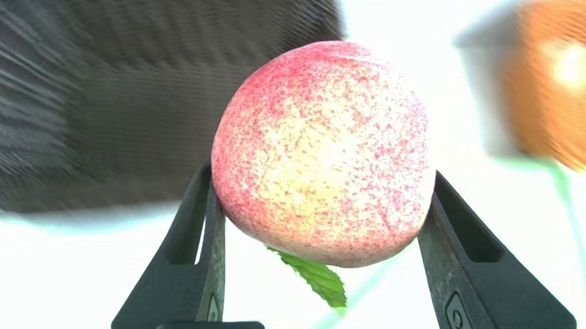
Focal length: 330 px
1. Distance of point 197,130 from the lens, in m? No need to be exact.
around 0.35 m
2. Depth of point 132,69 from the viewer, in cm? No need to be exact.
around 35 cm
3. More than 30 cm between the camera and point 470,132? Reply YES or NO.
YES
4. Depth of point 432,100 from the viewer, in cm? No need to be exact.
around 41 cm
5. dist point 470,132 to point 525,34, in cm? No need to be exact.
around 12 cm
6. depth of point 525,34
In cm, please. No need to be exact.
around 34 cm
